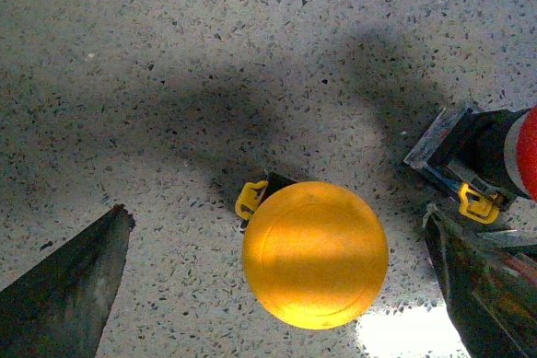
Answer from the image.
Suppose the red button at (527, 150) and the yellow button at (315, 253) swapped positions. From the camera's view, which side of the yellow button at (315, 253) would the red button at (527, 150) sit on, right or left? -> left
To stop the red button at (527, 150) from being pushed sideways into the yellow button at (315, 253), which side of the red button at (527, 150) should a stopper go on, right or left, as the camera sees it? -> left
